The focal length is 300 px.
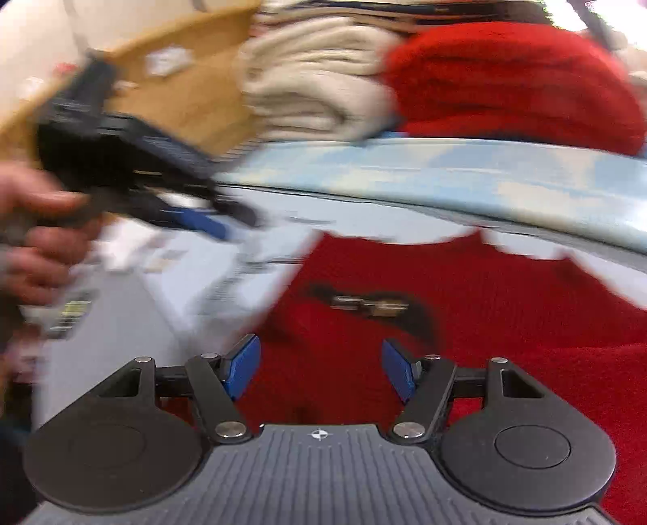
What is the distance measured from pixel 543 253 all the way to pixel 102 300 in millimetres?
758

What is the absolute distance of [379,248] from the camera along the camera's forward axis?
0.316 m

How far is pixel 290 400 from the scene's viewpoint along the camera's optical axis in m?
0.218

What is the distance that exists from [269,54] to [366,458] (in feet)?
3.475

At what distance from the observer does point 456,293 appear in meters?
0.243

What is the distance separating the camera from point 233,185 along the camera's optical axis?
74.7 cm

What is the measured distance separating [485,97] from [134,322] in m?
0.736

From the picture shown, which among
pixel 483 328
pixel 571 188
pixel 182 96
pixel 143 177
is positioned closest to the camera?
pixel 143 177

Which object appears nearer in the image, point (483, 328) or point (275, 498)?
point (275, 498)

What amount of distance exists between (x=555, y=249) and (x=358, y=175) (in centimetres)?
35.4

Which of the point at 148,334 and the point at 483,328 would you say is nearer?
the point at 483,328

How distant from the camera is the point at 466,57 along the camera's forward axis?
0.397 metres

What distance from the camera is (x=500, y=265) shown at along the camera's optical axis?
252mm

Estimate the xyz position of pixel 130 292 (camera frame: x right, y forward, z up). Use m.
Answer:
(-0.367, 0.498, -0.041)

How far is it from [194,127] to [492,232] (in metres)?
1.003

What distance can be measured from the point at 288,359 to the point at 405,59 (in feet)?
1.924

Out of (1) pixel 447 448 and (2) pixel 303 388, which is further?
(2) pixel 303 388

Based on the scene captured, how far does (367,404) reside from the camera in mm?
196

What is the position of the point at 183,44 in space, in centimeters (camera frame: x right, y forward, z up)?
(-49.8, 78.1, 81.9)

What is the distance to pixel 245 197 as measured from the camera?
644 mm

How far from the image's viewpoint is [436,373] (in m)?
0.082

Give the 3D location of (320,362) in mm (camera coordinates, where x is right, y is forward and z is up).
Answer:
(-1, 236, -74)

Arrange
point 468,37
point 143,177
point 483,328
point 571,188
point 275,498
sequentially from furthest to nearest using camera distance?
point 468,37, point 571,188, point 483,328, point 143,177, point 275,498
